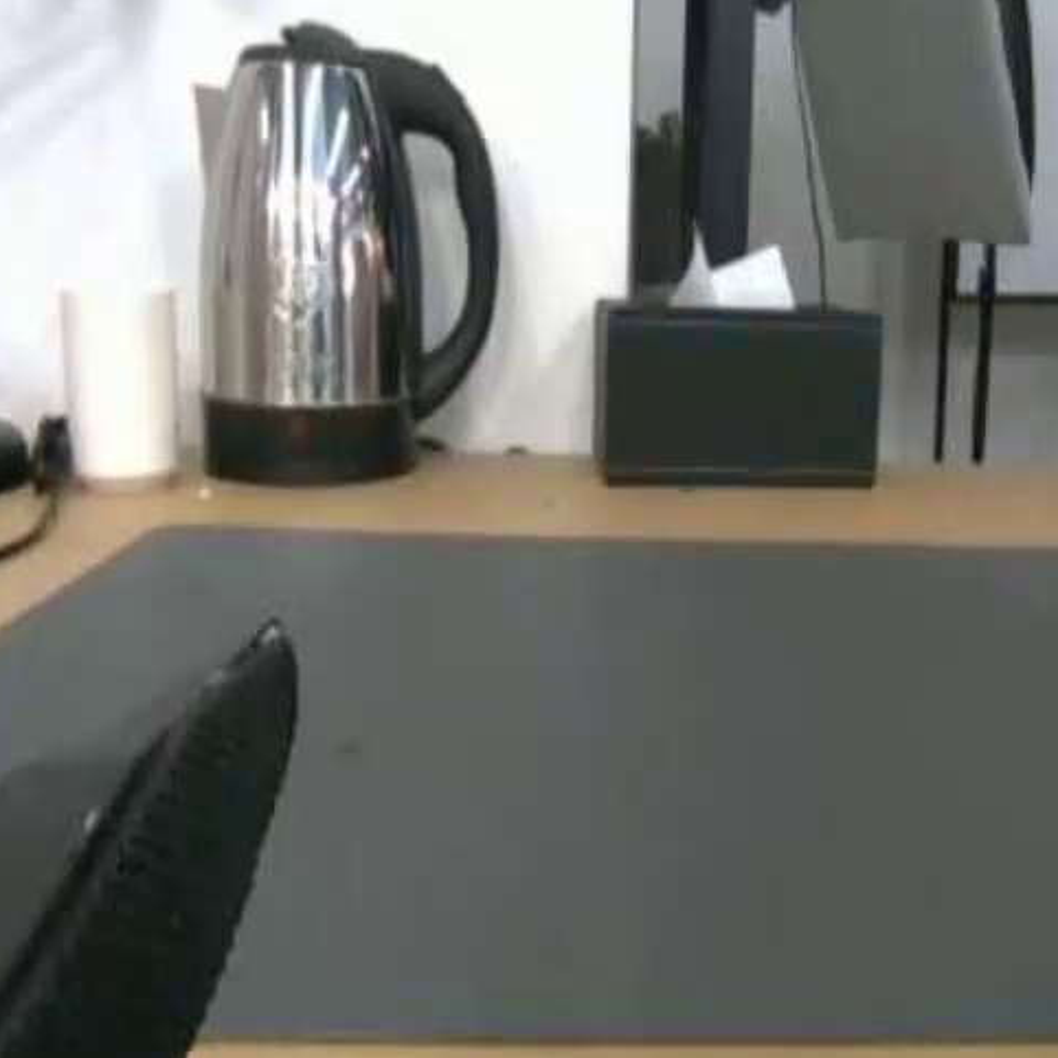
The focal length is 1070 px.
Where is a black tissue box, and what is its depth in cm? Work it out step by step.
Pixel: (712, 394)
Edge pixels: (595, 392), (878, 395)
Size in pixels = sqrt((878 - 595)**2 + (395 - 392)**2) = 283 px
Actual size ~ 20.3 cm
Depth = focal length * actual size / size in pixels = 1070 * 20.3 / 283 = 76.8 cm
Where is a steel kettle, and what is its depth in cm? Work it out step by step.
Pixel: (325, 378)
Edge pixels: (203, 254), (499, 254)
Size in pixels = 499 - 203 = 296 px
Actual size ~ 19.9 cm
Depth = focal length * actual size / size in pixels = 1070 * 19.9 / 296 = 71.9 cm
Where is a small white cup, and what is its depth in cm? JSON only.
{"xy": [119, 328], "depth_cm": 66.0}
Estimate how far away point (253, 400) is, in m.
0.697
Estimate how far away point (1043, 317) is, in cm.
276.1
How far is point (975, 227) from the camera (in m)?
1.888
